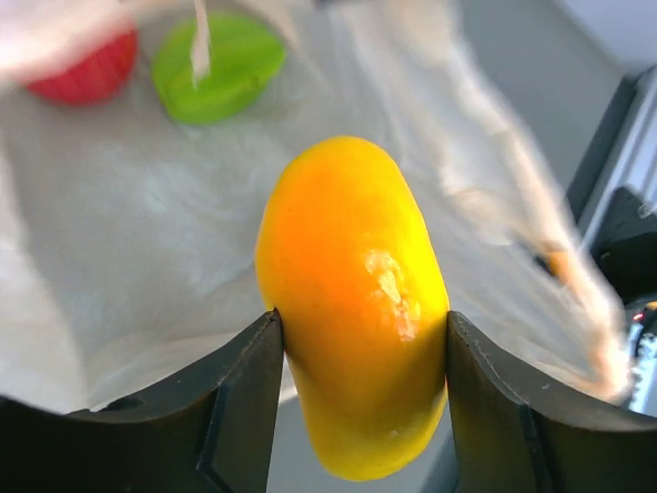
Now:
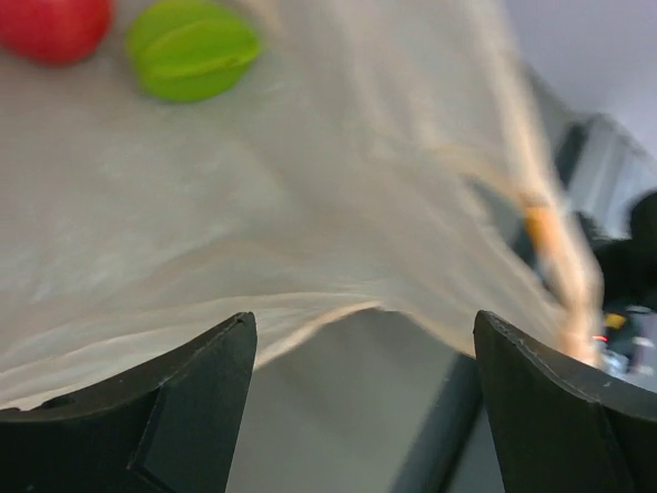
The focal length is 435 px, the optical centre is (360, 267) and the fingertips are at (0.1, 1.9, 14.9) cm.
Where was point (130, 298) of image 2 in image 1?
[186, 327]
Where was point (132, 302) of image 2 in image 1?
[189, 331]
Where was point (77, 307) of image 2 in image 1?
[142, 342]
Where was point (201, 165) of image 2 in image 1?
[238, 187]
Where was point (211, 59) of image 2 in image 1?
[236, 80]
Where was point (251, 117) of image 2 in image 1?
[281, 128]
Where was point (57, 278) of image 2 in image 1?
[122, 316]
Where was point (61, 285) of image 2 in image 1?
[127, 323]
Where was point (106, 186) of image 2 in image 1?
[152, 221]
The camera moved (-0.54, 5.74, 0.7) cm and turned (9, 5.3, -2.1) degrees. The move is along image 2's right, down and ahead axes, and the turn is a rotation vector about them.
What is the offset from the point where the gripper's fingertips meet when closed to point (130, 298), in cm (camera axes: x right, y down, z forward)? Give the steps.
In image 1: (186, 327)
Lens distortion: small
With the camera's turn undone = (186, 327) rotated by (-9, -5.3, 2.1) degrees = (127, 395)
Shift in y = 395 - 298 = 97 px
Pixels from centre = 395 - 267 = 128 px
Depth = (focal length * move down - pixels from centre * move ahead) / shift = (435 * 5.74 - 128 * 0.7) / 97 = (2496.9 - 89.6) / 97 = 2407.3 / 97 = 24.8 cm
Right of the camera ~ -13.3 cm
Down from the camera ~ 1.8 cm
Offset = (right, down, depth) - fingertips = (-13.3, 1.8, 24.8) - (0.1, 1.9, 14.9) = (-13.4, -0.1, 9.9) cm
Between the fingers? no
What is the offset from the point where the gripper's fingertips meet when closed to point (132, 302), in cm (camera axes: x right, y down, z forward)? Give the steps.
In image 1: (189, 331)
Lens distortion: small
With the camera's turn undone = (189, 331) rotated by (-9, -5.3, 2.1) degrees = (129, 400)
Shift in y = 400 - 302 = 98 px
Pixels from centre = 400 - 267 = 133 px
Depth = (focal length * move down - pixels from centre * move ahead) / shift = (435 * 5.74 - 133 * 0.7) / 98 = (2496.9 - 93.1) / 98 = 2403.8 / 98 = 24.5 cm
Right of the camera = (x - centre x) * depth / focal length = (132 - 360) * 24.5 / 435 = -12.8 cm
Down from the camera = (y - centre y) * depth / focal length = (302 - 267) * 24.5 / 435 = 2.0 cm
Offset = (right, down, depth) - fingertips = (-12.8, 2.0, 24.5) - (0.1, 1.9, 14.9) = (-12.9, 0.1, 9.6) cm
Between the fingers? no
